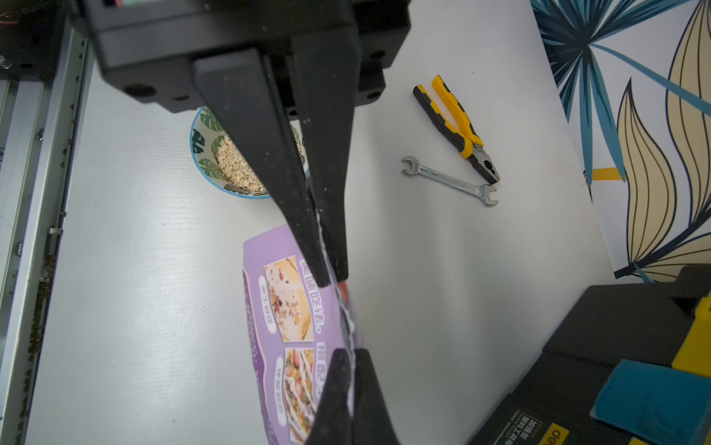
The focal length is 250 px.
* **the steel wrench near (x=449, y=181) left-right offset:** Right by 14 centimetres
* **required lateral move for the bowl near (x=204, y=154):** Left
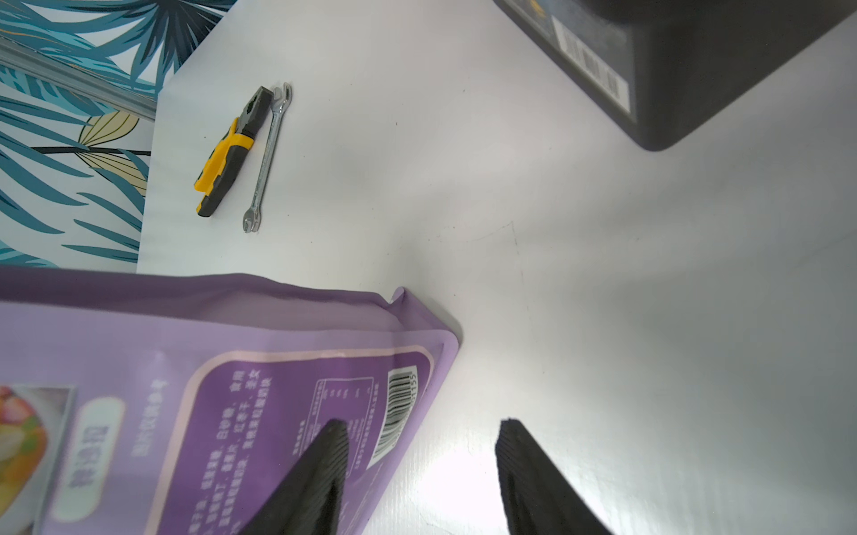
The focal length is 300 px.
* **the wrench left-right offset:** Left by 16 centimetres
